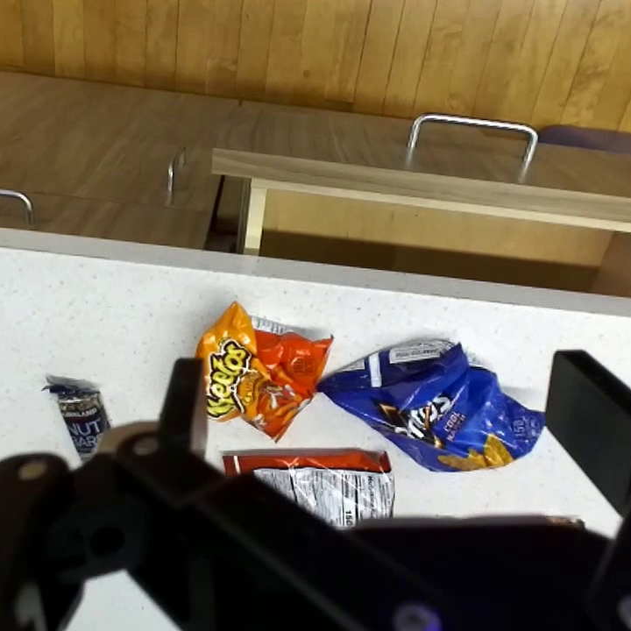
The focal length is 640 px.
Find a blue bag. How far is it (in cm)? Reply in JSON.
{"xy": [428, 397], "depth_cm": 47.4}
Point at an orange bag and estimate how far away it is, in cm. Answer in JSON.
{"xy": [265, 365], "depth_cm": 47.2}
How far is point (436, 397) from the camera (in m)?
0.49
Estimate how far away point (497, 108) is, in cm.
124.7
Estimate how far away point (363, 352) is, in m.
0.51
